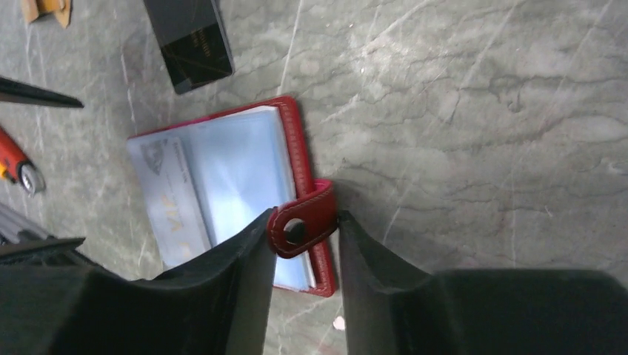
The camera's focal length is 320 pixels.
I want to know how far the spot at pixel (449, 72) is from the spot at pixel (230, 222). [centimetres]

13.9 centimetres

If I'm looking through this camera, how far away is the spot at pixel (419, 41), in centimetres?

11.5 centimetres

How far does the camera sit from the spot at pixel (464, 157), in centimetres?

11.7 centimetres

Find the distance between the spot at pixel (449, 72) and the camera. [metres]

0.112 metres

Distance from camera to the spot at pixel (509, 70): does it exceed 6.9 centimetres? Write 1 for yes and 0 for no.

1

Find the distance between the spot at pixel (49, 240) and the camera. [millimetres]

198 millimetres

